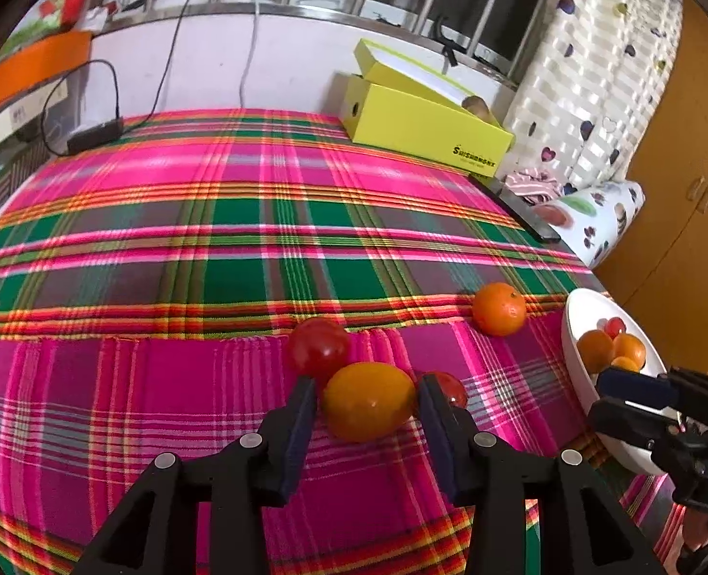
From where the picture was taken, the spot at column 336, row 552 is about 8.0 centimeters away.
Looking through the camera, the spot at column 242, row 445 is about 7.1 centimeters away.
Taking the spot at column 178, row 240 as the reference, the spot at column 560, row 272 is farther away by 11.3 centimeters.
Comparing the spot at column 423, row 252 with the spot at column 292, row 132, the object at greater depth is the spot at column 292, row 132.
From the spot at column 423, row 252 to the spot at column 178, row 240 it is 18.3 centimeters.
